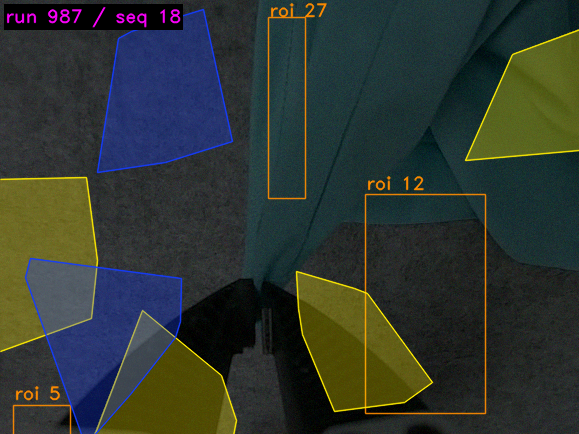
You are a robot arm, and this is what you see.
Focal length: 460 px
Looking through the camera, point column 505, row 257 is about 224mm away.
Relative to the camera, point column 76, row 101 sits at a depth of 183mm.
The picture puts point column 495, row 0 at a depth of 159mm.
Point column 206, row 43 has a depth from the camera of 175mm.
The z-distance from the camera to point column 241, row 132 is 191mm.
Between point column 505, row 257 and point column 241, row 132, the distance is 138mm.
